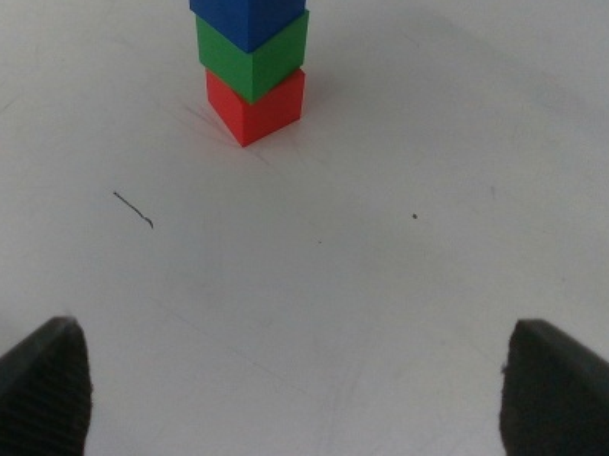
range to the small dark scratch @ (x=133, y=208) from gripper tips (millimeters) = 346
